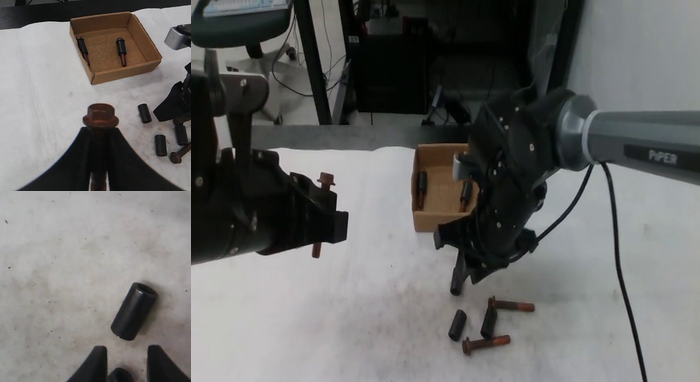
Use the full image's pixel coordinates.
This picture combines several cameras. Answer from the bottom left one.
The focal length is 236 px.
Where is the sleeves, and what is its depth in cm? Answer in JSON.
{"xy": [134, 310], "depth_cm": 14.2}
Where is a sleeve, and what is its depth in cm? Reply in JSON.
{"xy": [119, 381], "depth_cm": 15.6}
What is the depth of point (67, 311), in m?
0.175
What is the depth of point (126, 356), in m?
0.167
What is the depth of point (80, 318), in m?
0.173
